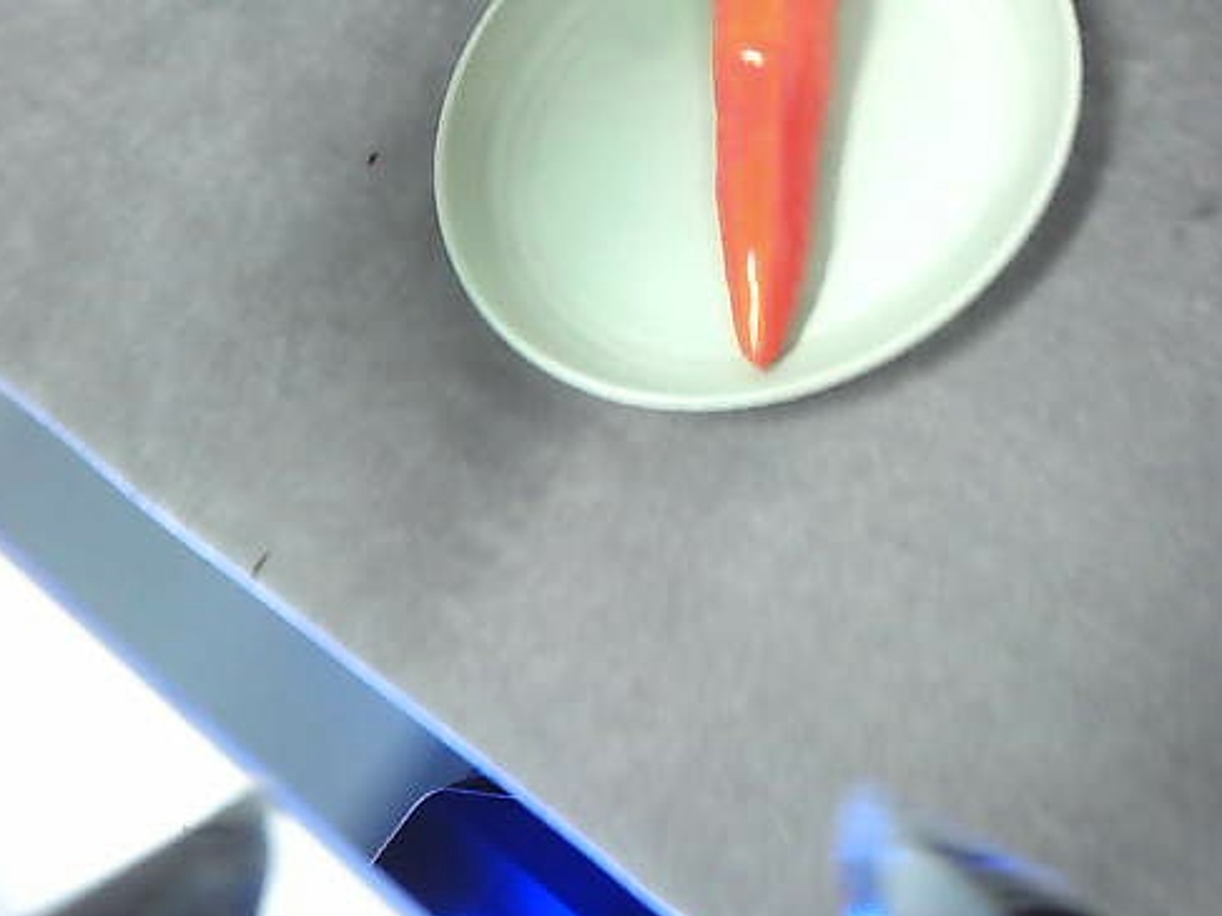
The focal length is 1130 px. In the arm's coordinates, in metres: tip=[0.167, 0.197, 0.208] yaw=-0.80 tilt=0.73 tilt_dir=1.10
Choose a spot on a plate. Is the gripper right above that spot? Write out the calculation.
Plate: at (573, 204)
Spot straight below the gripper: (758, 907)
Gap right in the image ≈ -0.054 m
Gap up in the image ≈ 0.235 m
Image right, in the arm's axes = (cos(yaw), sin(yaw)) = (cos(-0.80), sin(-0.80)) = (0.697, -0.717)
Image up, in the arm's axes = (-sin(yaw), cos(yaw)) = (0.717, 0.697)
Move = gap right · image right + gap up · image up = -0.054 · (0.697, -0.717) + 0.235 · (0.717, 0.697) = (0.131, 0.203) m
New position = tip + move = (0.167, 0.197) + (0.131, 0.203) = (0.298, 0.400) m
Distance to move = √(0.131² + 0.203²) = 0.242 m
Lined up (within 0.02 m)? 0.242 ≥ 0.02, so no
